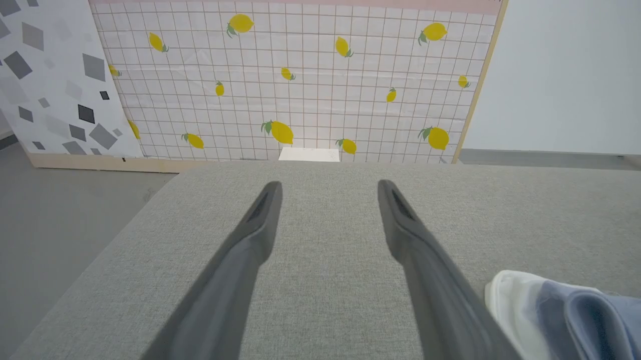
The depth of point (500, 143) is 41.3 inches.
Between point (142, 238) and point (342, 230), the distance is 8.9 inches.
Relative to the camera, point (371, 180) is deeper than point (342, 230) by 3.5 inches.
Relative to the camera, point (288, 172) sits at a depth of 15.1 inches.
